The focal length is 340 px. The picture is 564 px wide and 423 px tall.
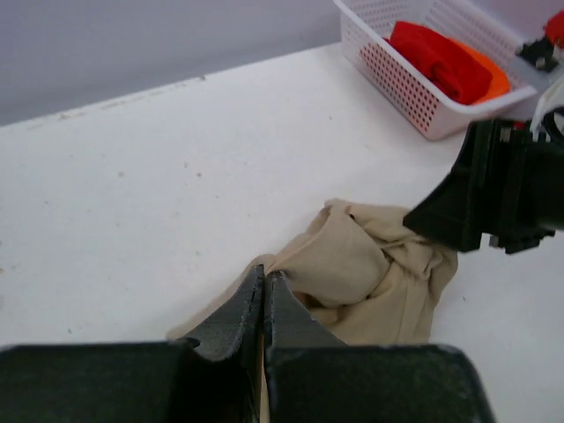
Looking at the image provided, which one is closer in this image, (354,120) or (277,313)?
(277,313)

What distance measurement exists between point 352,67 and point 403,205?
330mm

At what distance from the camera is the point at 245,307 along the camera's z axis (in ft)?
0.32

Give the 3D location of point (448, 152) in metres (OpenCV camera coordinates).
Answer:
(0.271, -0.105, 0.577)

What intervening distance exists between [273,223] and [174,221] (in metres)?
0.13

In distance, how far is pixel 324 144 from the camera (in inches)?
21.88

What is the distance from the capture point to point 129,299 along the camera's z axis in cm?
39.3

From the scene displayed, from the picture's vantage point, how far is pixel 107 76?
21.91 inches

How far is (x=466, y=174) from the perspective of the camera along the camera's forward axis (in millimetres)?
262

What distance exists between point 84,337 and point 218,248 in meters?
0.17

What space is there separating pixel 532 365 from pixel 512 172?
0.965 ft

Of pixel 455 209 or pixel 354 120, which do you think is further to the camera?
pixel 354 120

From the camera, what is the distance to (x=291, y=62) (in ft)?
2.18

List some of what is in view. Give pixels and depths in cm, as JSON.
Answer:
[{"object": "basket", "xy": [397, 84], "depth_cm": 57.6}]

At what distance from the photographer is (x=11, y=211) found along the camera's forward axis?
43.6cm

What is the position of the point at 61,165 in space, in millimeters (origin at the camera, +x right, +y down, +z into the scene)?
(-321, -70, 482)

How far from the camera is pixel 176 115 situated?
0.56 metres

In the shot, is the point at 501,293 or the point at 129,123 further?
the point at 129,123
